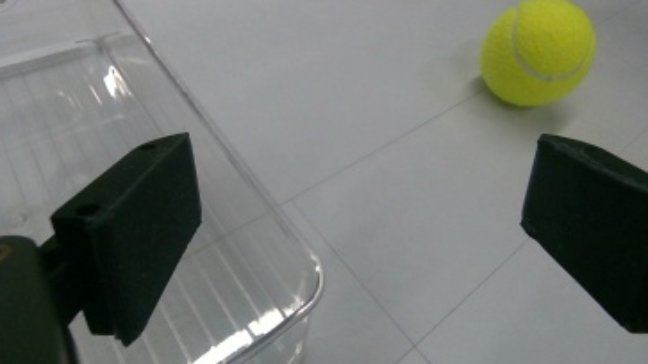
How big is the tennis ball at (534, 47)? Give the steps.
Physical size ≈ 6.3 cm
Endpoints: (502, 15), (574, 87)
Size in pixels = √((574 − 502)² + (87 − 15)²) = 102 px
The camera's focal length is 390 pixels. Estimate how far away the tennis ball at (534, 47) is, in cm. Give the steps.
Depth = focal length × physical size / size in pixels = 390 × 6.3 / 102 = 24.1 cm
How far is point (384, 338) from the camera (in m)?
0.165
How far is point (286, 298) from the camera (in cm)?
17.1
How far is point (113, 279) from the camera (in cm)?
6.6
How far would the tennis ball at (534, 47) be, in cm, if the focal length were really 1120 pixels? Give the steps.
Depth = focal length × physical size / size in pixels = 1120 × 6.3 / 102 = 69.2 cm
